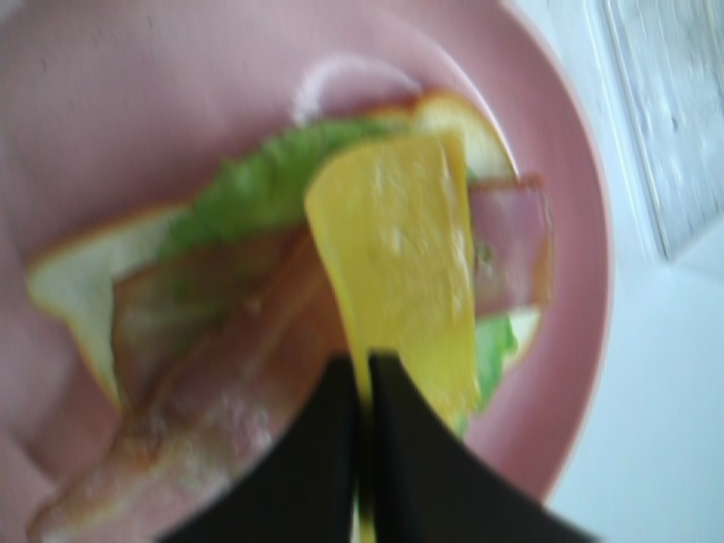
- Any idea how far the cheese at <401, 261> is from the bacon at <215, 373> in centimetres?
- 5.0 centimeters.
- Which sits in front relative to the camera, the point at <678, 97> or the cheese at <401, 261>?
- The cheese at <401, 261>.
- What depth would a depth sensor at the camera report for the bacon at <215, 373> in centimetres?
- 12.7 centimeters.
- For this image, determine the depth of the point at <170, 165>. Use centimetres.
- 14.7 centimeters.
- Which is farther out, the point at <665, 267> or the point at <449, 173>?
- The point at <665, 267>.
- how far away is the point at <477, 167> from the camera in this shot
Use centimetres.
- 17.2 centimeters.
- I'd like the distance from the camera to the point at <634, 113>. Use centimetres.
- 24.0 centimeters.
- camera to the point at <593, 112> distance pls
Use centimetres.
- 22.9 centimeters.
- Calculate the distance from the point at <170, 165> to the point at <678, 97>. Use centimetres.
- 22.3 centimeters.
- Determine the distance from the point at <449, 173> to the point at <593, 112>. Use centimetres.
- 12.0 centimeters.
